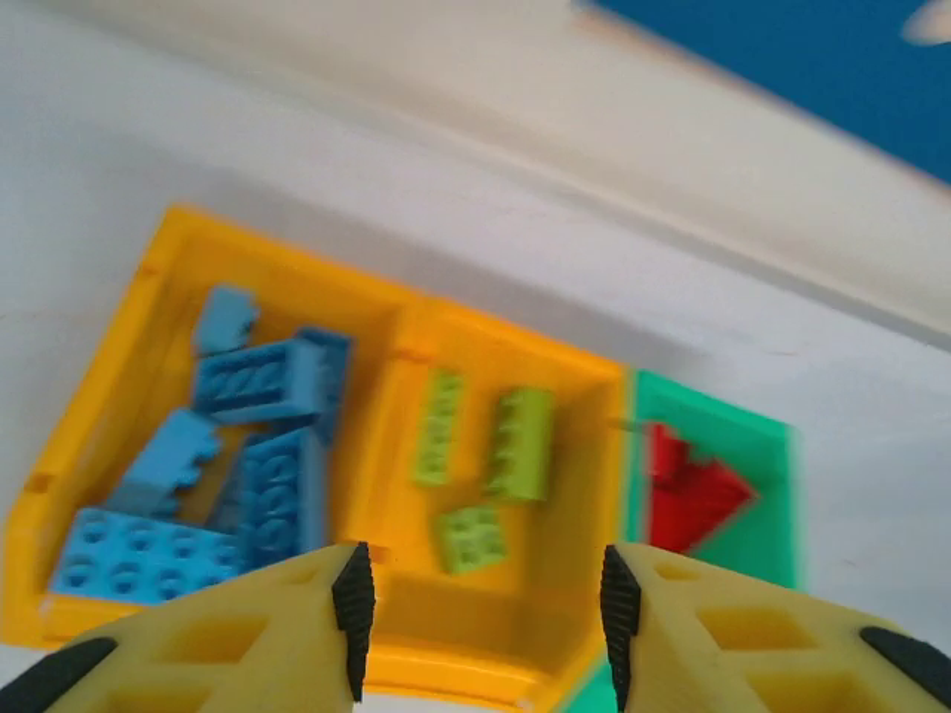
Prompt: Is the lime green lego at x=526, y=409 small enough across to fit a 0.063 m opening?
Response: Yes

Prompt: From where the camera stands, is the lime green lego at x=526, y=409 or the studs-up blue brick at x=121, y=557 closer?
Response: The studs-up blue brick is in front.

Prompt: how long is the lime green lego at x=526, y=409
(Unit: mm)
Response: I'd put the lime green lego at x=526, y=409 at 63 mm.

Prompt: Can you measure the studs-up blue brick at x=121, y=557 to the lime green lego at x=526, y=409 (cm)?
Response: roughly 20.7 cm

